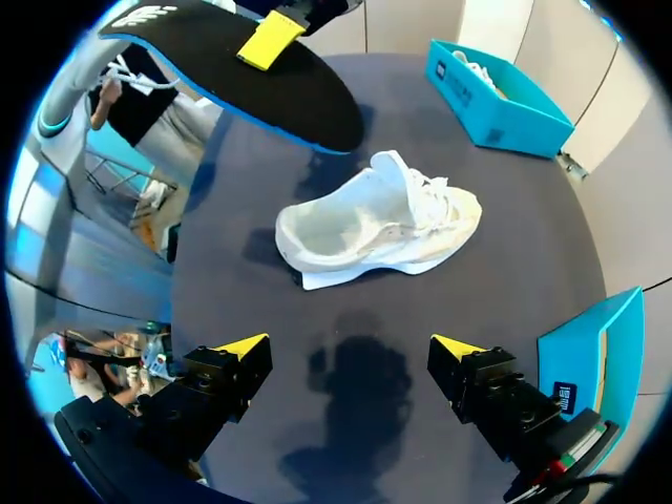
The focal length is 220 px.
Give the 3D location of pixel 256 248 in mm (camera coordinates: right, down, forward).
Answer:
(-151, -16, 334)

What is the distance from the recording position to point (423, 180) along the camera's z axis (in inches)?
9.76

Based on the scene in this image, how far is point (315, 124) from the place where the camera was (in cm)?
10.6

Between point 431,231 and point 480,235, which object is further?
point 480,235

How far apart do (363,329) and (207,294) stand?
0.861 ft

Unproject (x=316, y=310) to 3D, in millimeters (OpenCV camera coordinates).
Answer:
(-47, 72, 300)

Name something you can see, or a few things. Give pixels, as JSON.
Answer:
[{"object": "shoe", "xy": [378, 225]}, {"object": "insole", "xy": [243, 74]}]

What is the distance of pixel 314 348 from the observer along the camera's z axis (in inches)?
11.17

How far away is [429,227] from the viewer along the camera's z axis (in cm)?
22.8

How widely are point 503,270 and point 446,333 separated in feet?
0.479

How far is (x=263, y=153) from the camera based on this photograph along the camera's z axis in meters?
0.402

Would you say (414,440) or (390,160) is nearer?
(390,160)

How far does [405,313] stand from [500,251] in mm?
198

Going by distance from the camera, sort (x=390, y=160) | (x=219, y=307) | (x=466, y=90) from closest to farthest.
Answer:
(x=390, y=160) < (x=219, y=307) < (x=466, y=90)

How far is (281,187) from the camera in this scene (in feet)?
1.209

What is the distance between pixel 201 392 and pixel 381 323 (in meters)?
0.260

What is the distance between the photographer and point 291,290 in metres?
0.311

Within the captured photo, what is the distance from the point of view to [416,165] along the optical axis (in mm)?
371
